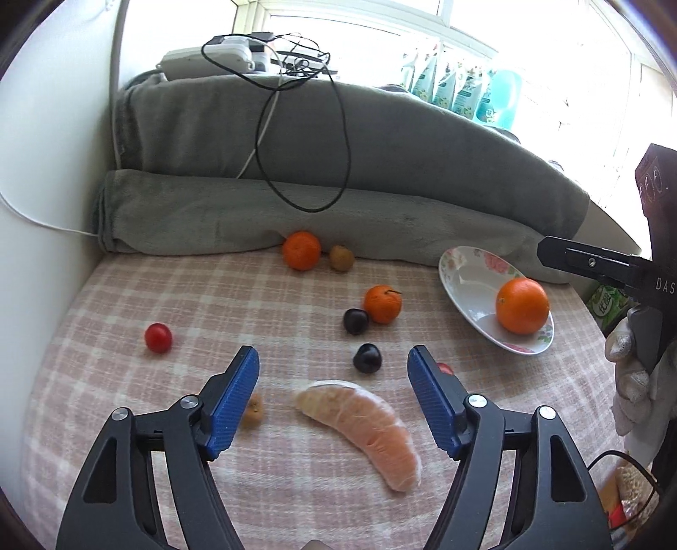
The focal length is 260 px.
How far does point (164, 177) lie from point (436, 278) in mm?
376

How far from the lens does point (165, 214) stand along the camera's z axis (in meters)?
0.257

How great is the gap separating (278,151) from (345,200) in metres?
0.099

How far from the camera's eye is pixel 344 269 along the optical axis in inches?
11.43

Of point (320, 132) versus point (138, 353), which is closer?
point (138, 353)

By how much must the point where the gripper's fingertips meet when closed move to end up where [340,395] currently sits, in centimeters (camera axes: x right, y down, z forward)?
(0.5, 4.4, 3.8)

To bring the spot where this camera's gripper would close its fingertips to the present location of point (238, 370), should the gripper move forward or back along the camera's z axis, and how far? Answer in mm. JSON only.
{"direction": "back", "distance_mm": 36}

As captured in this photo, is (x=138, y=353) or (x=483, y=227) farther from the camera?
(x=483, y=227)

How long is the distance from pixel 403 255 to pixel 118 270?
1.167 feet

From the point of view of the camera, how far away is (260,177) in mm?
294

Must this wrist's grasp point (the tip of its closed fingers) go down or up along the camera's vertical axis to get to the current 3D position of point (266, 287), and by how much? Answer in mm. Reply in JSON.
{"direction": "up", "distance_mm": 29}

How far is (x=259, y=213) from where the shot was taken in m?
0.272

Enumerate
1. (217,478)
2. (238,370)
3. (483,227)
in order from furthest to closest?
(483,227) → (217,478) → (238,370)

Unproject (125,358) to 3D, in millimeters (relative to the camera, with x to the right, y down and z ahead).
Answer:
(-180, 67, 165)

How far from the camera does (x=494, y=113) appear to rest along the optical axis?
0.496m

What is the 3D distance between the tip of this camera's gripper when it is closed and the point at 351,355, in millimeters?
95

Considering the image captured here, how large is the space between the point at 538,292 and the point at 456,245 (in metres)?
0.138

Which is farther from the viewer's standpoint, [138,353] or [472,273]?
[472,273]

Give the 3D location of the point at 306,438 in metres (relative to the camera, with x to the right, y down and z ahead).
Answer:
(-0.019, 0.110, 0.158)

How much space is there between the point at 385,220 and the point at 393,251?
0.043 meters

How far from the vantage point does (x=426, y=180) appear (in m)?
0.310

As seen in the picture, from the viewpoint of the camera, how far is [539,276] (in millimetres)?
361

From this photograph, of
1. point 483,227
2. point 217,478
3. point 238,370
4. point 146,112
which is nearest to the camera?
point 238,370

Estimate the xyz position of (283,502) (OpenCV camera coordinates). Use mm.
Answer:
(-32, 141, 119)

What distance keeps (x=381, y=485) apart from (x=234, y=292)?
214 millimetres

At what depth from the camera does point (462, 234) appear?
0.330 meters

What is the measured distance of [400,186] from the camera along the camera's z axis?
0.315 m
